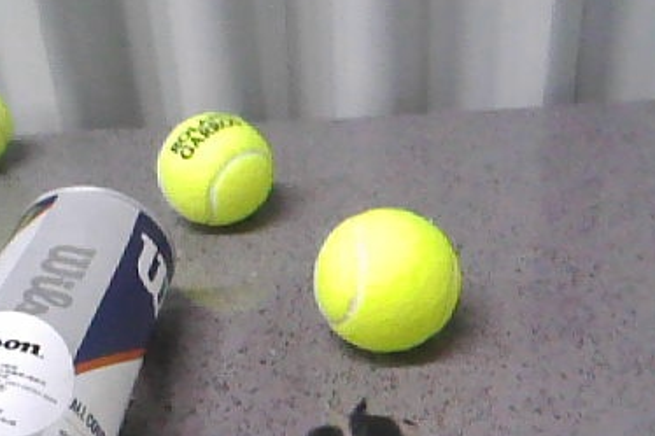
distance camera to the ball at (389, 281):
35.8 cm
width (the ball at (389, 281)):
6.5 cm
